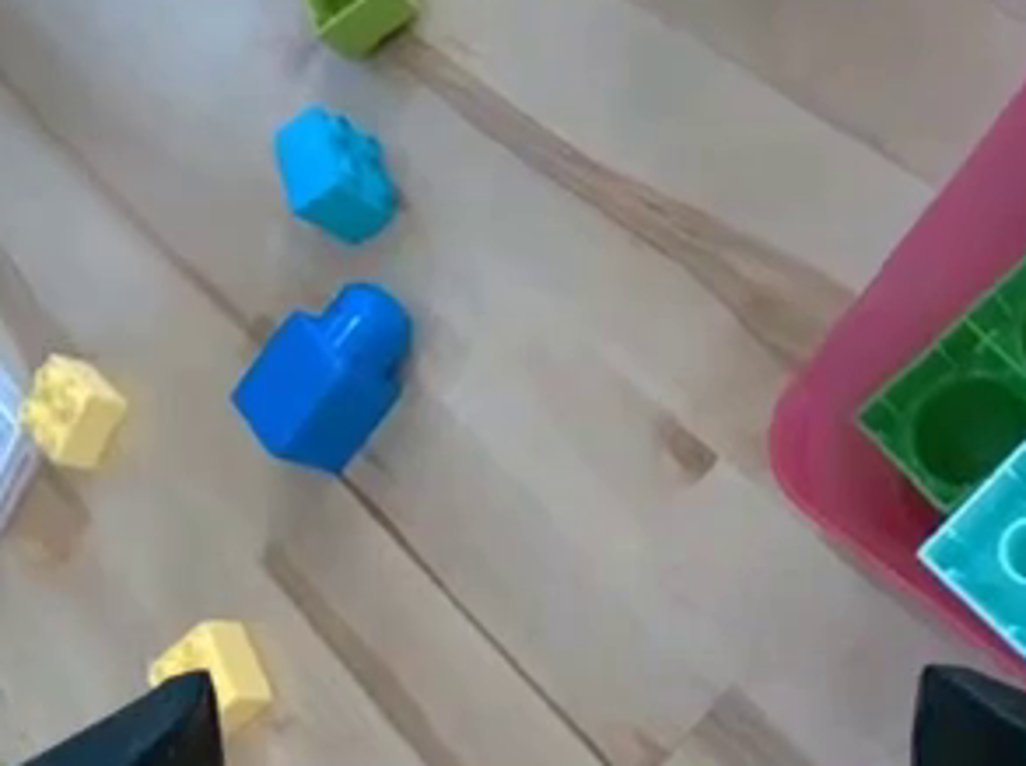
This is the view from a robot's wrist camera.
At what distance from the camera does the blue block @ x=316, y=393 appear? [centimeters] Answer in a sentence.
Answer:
From the viewpoint of this photo, the blue block @ x=316, y=393 is 35.3 cm away.
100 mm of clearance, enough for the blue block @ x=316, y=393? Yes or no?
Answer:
Yes.
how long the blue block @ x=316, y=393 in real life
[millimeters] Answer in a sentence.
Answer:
From one end to the other, the blue block @ x=316, y=393 is roughly 62 mm.
